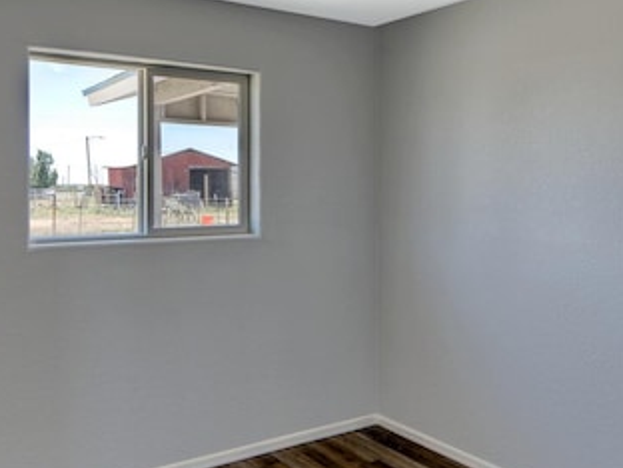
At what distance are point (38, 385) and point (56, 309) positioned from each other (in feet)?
1.08

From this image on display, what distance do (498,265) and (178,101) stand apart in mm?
1777

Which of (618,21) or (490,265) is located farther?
(490,265)

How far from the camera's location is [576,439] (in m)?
2.94

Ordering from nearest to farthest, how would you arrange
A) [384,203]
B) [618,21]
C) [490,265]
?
[618,21] → [490,265] → [384,203]

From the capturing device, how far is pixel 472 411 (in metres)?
3.38

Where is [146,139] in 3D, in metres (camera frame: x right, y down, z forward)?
(-0.81, -0.47, 3.04)

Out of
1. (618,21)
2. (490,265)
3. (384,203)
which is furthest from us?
(384,203)

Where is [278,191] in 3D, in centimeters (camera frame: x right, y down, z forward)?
(-19, -24, 346)

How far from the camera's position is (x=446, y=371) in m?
3.50

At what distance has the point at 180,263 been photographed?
312cm

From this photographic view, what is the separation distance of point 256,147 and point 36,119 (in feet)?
3.72

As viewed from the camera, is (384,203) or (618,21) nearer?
(618,21)

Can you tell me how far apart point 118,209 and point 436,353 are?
184 cm

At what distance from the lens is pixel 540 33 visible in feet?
9.71

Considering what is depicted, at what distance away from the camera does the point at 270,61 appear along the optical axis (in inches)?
132

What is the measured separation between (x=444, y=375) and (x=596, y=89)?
64.0 inches

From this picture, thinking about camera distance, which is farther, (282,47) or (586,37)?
(282,47)

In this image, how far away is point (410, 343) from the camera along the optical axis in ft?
12.2

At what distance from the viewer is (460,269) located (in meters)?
3.40

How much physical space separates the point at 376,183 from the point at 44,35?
204 cm

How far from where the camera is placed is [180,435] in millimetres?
3185

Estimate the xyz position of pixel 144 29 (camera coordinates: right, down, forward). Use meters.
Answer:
(-0.79, -0.97, 2.92)
